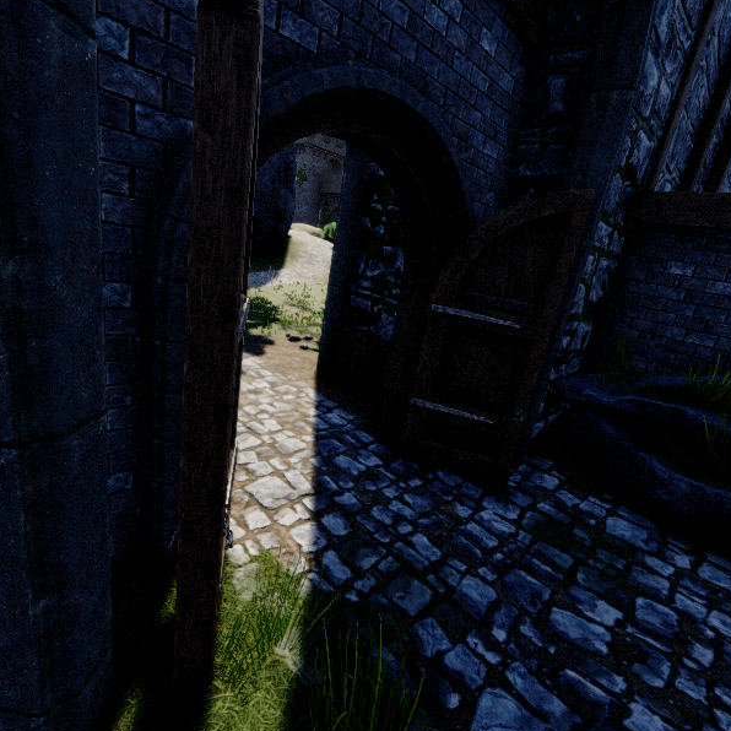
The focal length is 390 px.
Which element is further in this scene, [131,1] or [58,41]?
[131,1]

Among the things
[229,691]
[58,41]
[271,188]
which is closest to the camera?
[58,41]

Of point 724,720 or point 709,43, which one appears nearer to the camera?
point 724,720

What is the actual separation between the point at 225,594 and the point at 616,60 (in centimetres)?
600

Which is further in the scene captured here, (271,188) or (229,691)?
(271,188)

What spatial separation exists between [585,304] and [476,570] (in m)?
4.28

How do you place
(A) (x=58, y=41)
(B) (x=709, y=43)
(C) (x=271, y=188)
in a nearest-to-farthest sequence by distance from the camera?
(A) (x=58, y=41) < (B) (x=709, y=43) < (C) (x=271, y=188)

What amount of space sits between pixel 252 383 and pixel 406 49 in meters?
5.23

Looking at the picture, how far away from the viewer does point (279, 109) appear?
2532 mm

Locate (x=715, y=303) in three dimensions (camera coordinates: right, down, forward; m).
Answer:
(5.05, -0.89, 5.59)

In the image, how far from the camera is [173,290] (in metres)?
2.45

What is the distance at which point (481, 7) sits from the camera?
380 cm

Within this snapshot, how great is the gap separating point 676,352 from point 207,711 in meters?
7.11

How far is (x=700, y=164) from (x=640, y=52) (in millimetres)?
4866

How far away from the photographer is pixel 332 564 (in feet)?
11.1

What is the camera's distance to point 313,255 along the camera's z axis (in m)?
27.6

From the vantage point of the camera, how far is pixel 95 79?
1322 millimetres

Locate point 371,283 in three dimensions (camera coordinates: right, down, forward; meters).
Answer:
(0.10, -1.46, 7.07)

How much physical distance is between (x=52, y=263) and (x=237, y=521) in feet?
9.85

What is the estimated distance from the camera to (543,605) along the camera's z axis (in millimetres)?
3317

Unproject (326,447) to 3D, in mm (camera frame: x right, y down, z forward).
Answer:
(-512, 1095, 5252)

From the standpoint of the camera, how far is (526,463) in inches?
217

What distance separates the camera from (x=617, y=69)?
3.90 m
